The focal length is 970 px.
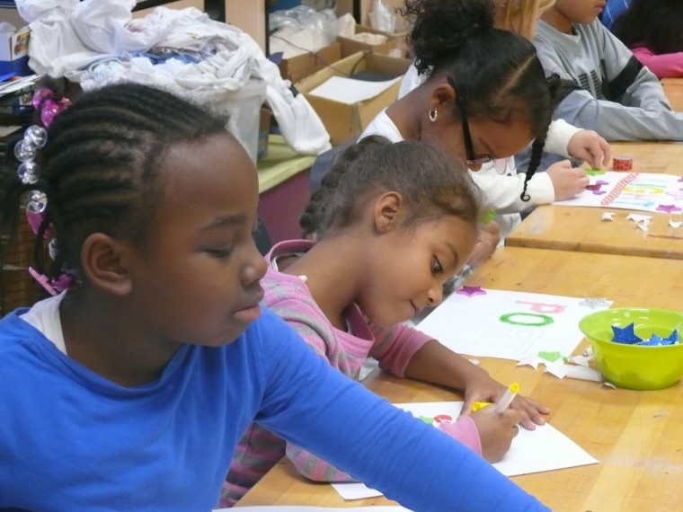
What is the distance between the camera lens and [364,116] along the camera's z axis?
3730mm

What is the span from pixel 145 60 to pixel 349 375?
169 cm

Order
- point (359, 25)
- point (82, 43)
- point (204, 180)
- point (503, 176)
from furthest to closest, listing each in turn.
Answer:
point (359, 25), point (82, 43), point (503, 176), point (204, 180)

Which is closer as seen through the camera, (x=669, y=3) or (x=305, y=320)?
(x=305, y=320)

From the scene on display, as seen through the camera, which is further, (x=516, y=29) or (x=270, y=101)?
(x=270, y=101)

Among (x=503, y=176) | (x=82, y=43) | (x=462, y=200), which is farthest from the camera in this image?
(x=82, y=43)

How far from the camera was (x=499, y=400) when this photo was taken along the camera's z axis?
126 cm

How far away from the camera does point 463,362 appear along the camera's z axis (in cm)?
134

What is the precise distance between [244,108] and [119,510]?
231 centimetres

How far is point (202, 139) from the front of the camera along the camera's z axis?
0.79m

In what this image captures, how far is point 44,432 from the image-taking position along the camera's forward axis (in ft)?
2.48

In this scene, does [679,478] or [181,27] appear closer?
[679,478]

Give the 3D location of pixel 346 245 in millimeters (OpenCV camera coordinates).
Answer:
(7, -14, 1328)

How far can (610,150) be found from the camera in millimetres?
2518

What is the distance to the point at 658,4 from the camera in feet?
13.3

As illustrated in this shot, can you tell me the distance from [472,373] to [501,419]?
0.51 ft

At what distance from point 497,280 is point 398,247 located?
1.49ft

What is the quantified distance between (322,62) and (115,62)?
1619mm

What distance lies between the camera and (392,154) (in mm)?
1380

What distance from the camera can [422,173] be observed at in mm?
1333

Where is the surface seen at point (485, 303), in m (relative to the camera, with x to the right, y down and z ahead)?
(0.24, 0.08, 1.60)

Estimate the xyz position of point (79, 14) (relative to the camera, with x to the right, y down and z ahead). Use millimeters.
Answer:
(-731, -673, 2713)

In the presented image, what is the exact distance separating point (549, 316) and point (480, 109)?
18.2 inches
